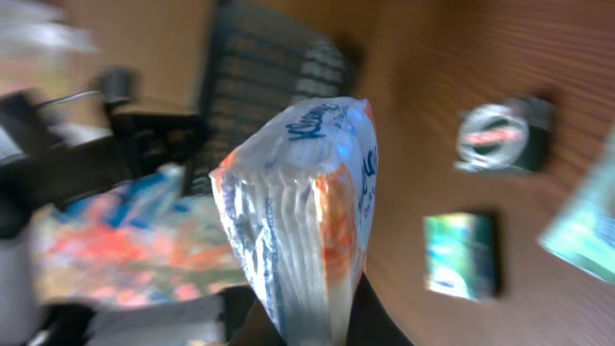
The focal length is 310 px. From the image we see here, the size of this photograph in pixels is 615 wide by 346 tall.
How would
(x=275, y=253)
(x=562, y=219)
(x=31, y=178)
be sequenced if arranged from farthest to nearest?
1. (x=31, y=178)
2. (x=562, y=219)
3. (x=275, y=253)

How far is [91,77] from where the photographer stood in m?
0.851

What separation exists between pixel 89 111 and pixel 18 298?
58.6 cm

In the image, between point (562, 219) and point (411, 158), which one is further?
point (411, 158)

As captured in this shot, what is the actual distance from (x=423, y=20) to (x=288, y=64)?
0.702 feet

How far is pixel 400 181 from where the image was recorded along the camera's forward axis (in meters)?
0.413

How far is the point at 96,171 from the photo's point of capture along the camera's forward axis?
0.351 meters

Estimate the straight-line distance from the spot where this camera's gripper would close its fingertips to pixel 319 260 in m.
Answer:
0.039

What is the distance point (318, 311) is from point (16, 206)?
42.1 centimetres

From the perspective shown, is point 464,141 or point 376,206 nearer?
point 464,141

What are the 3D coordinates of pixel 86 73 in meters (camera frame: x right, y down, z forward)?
(-0.598, -0.269, 0.844)

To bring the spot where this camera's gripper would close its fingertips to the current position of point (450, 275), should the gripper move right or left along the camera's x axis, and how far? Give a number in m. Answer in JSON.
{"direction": "right", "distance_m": 0.132}

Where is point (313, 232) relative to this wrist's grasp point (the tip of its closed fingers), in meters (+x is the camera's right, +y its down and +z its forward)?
(0.002, -0.023, -0.035)

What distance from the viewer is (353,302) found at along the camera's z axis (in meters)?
0.068

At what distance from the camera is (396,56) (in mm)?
470

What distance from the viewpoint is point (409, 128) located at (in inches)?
16.22

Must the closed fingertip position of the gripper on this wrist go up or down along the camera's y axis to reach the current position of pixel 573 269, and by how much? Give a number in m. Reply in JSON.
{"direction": "down", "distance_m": 0.035}

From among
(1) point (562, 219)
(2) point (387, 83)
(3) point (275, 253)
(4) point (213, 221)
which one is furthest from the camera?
(4) point (213, 221)

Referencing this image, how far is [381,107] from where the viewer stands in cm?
48.7

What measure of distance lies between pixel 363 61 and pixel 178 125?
361 mm

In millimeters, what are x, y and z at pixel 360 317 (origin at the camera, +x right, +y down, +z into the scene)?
(11, 29, 63)

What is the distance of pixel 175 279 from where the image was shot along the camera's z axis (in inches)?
50.03

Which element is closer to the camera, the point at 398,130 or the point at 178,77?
the point at 398,130

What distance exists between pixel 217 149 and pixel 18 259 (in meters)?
0.311

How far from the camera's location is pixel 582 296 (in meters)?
0.211

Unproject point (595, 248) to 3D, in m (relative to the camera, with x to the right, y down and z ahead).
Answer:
(0.176, 0.047, 0.188)

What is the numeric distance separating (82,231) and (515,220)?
1.288m
